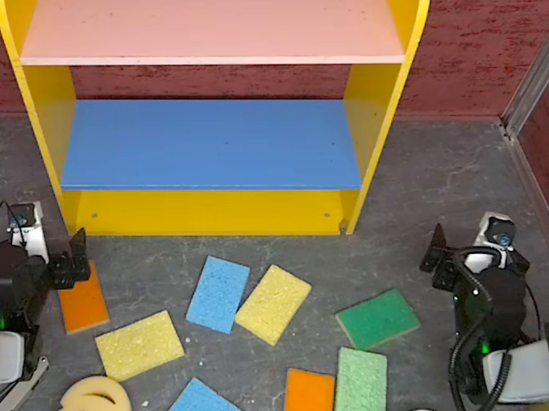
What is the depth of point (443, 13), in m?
1.068
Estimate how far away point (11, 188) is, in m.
1.112
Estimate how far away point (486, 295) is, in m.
0.679
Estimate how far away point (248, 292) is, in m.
0.969
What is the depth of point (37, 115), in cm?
82.0
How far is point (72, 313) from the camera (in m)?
0.943
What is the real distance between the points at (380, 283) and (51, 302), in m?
0.552
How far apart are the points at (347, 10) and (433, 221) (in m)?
0.476
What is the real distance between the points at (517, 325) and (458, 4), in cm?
60.8
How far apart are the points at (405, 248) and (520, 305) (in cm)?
34.5
